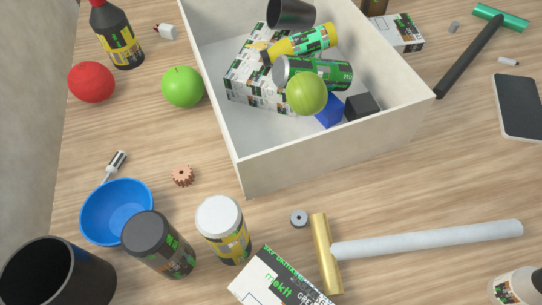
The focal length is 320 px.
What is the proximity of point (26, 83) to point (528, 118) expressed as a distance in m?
0.975

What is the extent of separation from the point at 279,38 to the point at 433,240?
444 mm

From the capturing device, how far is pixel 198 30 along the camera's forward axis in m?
0.677

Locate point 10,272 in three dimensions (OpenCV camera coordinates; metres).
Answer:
(-0.301, 0.139, 0.364)

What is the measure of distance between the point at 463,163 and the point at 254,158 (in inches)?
14.19

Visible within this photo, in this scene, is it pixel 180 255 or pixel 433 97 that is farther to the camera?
pixel 433 97

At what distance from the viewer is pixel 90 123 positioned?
0.606 metres

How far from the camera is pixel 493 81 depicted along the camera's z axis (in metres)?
0.612

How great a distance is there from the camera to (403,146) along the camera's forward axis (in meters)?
0.548

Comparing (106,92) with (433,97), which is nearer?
(433,97)

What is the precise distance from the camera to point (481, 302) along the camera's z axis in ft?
1.357

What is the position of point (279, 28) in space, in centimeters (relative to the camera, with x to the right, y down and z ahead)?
(1.6, -23.4, 59.2)

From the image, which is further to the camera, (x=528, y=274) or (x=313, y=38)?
(x=313, y=38)

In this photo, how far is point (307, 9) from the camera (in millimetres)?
592

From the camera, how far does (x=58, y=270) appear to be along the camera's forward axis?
434 millimetres

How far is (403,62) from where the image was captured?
19.28 inches

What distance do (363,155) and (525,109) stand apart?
0.320 meters
